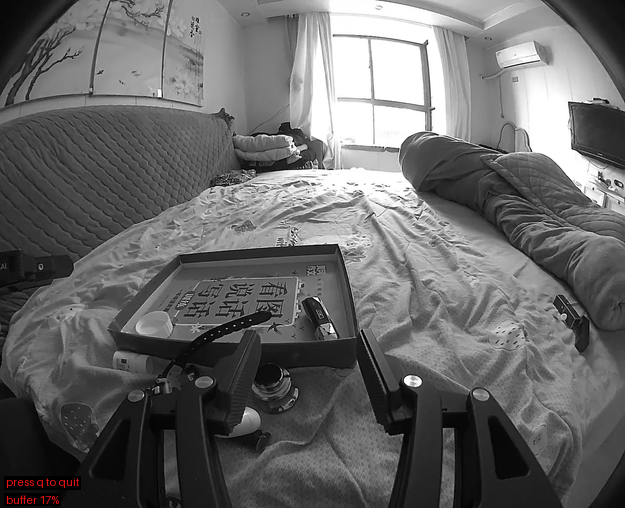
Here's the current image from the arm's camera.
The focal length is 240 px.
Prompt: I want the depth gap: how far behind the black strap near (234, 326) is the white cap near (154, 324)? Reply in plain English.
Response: 0.051 metres.

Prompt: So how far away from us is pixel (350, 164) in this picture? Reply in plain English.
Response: Pixel (350, 164) sits about 2.711 metres away.

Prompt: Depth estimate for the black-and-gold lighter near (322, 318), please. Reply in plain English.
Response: Depth: 0.243 metres.

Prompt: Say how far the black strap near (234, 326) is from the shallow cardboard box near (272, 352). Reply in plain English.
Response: Somewhere around 0.042 metres.

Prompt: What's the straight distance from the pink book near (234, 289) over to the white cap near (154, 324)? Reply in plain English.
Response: About 0.131 metres apart.

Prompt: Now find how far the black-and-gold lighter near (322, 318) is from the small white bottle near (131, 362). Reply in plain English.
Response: It's about 0.219 metres.

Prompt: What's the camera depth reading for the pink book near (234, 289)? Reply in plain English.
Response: Maybe 0.345 metres.

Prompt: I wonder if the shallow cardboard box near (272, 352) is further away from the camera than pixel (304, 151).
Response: No.

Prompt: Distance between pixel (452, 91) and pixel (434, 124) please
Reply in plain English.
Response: Roughly 0.783 metres in a straight line.

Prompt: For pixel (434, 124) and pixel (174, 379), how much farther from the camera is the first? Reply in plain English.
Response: 2.531 metres farther.

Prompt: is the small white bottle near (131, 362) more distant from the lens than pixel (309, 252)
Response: No.

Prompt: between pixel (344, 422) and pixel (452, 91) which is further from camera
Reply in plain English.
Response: It's pixel (452, 91).

